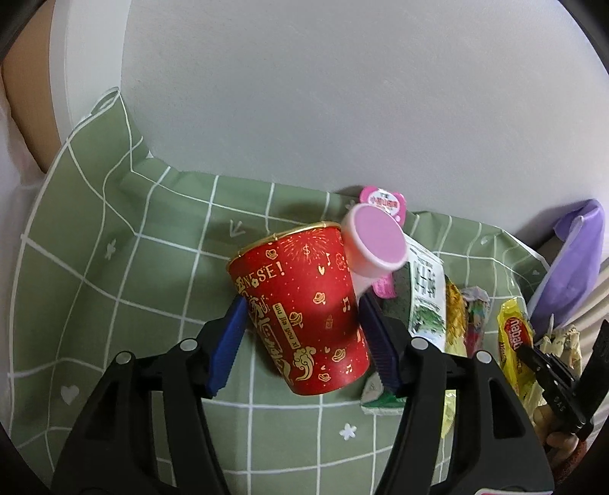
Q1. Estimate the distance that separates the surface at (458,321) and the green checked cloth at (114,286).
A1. 289 mm

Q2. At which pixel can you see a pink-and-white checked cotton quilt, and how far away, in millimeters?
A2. I can't answer that: there isn't a pink-and-white checked cotton quilt in the photo.

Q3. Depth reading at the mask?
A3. No mask in view, so I can't say.

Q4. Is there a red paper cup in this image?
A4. yes

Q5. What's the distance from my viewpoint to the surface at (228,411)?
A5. 119 mm

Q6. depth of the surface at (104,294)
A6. 113 mm

